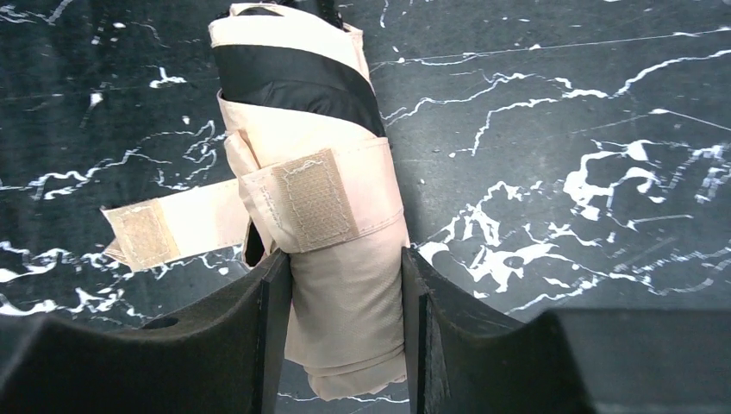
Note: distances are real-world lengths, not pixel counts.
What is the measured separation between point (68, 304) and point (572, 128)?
25.3 centimetres

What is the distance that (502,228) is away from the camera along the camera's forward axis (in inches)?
6.80

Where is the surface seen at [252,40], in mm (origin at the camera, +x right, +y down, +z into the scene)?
(-37, -56, 121)

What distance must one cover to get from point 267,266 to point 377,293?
3.9cm

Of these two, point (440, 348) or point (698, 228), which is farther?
point (698, 228)

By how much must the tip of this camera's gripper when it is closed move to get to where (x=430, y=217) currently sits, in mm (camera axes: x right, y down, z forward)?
(38, -14, 23)

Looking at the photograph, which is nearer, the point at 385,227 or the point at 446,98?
the point at 385,227

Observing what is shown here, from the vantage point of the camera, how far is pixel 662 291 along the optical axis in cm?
17.5

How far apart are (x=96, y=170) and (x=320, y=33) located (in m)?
0.128

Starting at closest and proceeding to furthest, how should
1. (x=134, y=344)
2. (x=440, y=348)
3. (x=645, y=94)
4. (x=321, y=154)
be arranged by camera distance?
(x=134, y=344) → (x=440, y=348) → (x=321, y=154) → (x=645, y=94)

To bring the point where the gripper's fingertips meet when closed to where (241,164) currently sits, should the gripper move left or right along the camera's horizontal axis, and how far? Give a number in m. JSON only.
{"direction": "left", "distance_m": 0.033}

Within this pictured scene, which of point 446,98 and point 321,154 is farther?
point 446,98

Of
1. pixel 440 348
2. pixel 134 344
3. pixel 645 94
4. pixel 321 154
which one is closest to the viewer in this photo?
pixel 134 344

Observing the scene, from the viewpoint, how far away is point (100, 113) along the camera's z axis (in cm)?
17.0

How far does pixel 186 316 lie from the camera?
8.0cm

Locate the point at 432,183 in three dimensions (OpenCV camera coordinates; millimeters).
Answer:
(30, -13, 171)

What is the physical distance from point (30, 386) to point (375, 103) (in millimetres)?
123

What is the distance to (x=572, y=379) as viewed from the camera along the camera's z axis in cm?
3.4

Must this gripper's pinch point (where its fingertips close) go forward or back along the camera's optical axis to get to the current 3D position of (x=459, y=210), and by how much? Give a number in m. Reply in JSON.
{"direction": "forward", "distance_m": 0.023}

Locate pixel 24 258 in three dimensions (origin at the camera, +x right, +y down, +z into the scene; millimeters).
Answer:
(-165, 23, 179)

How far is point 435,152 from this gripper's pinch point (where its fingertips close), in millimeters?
62

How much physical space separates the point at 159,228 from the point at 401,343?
0.124 m

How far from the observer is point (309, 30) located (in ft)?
0.407

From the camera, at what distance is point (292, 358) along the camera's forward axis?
0.143 meters

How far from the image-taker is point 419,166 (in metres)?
0.170

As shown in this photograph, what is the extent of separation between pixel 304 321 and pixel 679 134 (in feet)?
0.598

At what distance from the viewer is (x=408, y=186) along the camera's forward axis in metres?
0.171
